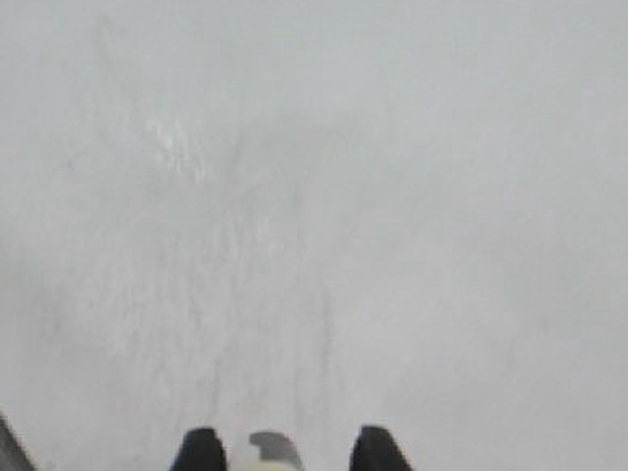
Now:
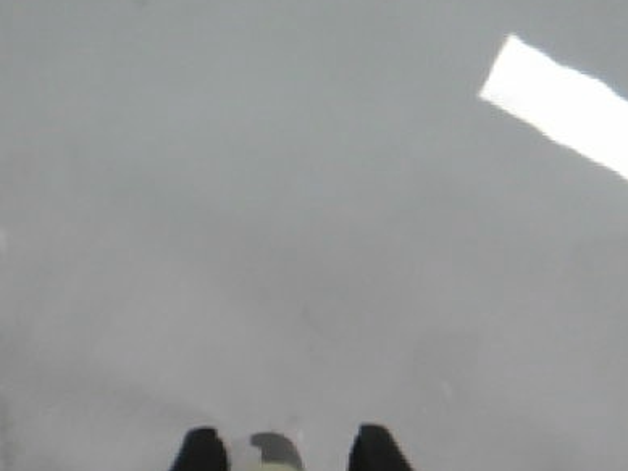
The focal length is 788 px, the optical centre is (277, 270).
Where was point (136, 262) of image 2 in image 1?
[430, 205]
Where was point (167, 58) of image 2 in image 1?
[466, 50]
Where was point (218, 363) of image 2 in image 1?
[490, 285]
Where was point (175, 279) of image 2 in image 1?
[459, 220]
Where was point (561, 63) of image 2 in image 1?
out of view
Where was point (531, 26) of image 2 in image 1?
out of view
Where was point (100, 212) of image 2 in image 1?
[405, 167]
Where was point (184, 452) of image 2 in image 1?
on the gripper
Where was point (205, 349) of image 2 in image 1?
[480, 273]
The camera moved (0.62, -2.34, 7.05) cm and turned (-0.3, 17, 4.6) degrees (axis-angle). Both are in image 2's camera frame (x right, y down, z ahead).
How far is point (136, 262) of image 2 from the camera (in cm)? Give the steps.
In image 1: (430, 205)
Lens distortion: small
With the camera's turn undone = (430, 205) rotated by (0.3, -17, -4.6) degrees = (188, 199)
Shift in y = 199 - 262 = -63 px
Pixels from centre = 199 - 270 = -71 px
Depth = (focal length * move down - pixels from centre * move ahead) / shift = (788 * (-2.34) - (-71) * 7.05) / (-63) = (-1843.92 - (-500.55)) / (-63) = -1343.37 / (-63) = 21.3 cm
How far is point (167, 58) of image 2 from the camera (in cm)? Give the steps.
In image 1: (466, 50)
Lens distortion: small
With the camera's turn undone = (466, 50) rotated by (0.3, -17, -4.6) degrees = (211, 46)
Shift in x = 211 - 167 = 44 px
Pixels from centre = 211 - 277 = -66 px
Depth = (focal length * move right - pixels from centre * move ahead) / shift = (788 * 0.62 - (-66) * 7.05) / 44 = (488.56 - (-465.3)) / 44 = 953.86 / 44 = 21.7 cm
